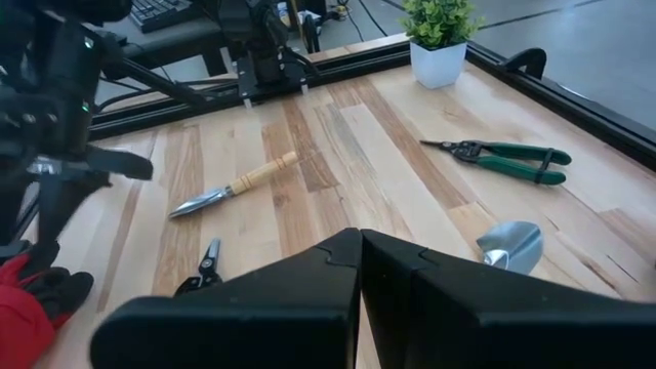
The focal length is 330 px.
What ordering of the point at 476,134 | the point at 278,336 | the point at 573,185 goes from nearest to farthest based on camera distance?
the point at 278,336 → the point at 573,185 → the point at 476,134

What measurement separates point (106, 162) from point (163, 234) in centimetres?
12.5

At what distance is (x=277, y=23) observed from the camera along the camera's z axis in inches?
21.26

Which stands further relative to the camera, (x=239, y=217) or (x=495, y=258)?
(x=239, y=217)

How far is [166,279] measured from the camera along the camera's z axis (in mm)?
336

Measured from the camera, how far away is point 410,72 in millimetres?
618

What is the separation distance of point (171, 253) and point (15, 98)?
19.0cm

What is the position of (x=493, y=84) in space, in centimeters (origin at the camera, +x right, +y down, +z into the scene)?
(26.9, -16.4, 53.9)

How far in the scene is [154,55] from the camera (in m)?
0.796

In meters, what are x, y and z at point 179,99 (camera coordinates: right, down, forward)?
(-0.261, -0.150, 0.584)

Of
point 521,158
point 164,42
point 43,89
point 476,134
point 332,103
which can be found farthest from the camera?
point 164,42

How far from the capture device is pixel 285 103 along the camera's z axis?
23.41 inches

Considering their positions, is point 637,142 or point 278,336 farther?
point 637,142

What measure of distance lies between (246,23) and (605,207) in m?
0.518

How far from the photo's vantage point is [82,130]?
1.018 feet

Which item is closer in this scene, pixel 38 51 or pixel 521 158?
pixel 38 51

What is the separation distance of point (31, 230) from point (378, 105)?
0.510 metres

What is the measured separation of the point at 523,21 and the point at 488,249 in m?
3.401

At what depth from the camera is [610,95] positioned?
191.1 cm

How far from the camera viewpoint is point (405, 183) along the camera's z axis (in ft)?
1.288

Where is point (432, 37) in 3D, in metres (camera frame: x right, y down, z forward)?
(0.152, -0.216, 0.486)

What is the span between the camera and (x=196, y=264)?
0.344 meters

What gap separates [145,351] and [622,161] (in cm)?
48.4
